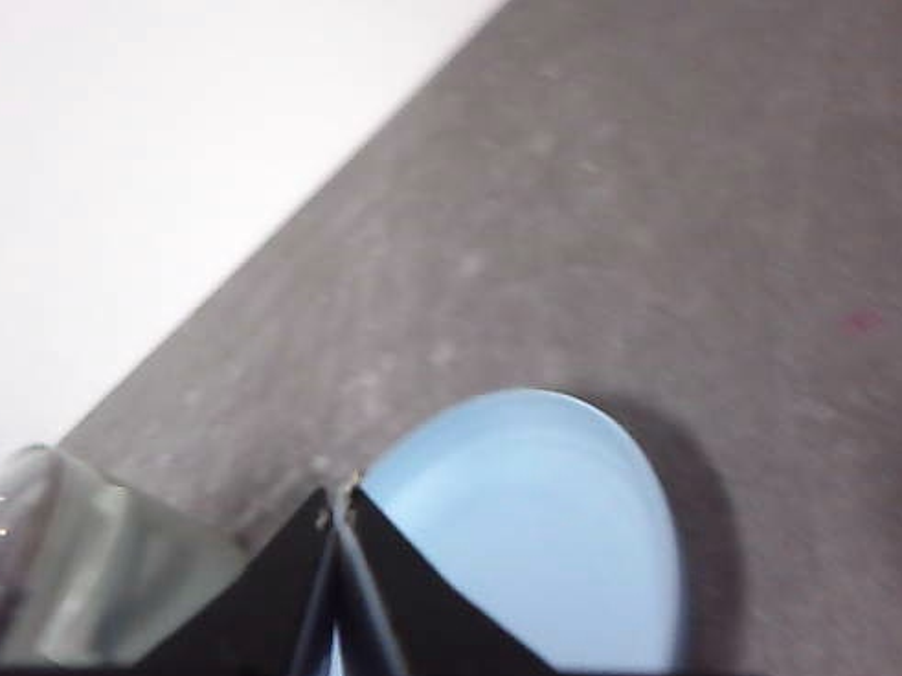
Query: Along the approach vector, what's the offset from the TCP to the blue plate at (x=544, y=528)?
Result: Roughly 15.2 cm ahead of the tips.
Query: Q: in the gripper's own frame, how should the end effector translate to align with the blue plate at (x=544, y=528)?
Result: Slide 7.8 cm right and 10.4 cm down.
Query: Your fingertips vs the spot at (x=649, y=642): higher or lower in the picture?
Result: In the picture, the fingertips appear higher than the spot at (x=649, y=642).
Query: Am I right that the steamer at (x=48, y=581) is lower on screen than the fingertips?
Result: Yes.
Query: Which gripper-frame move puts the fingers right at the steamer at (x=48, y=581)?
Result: About 11.2 cm left, 12.9 cm down and 15.3 cm forward.
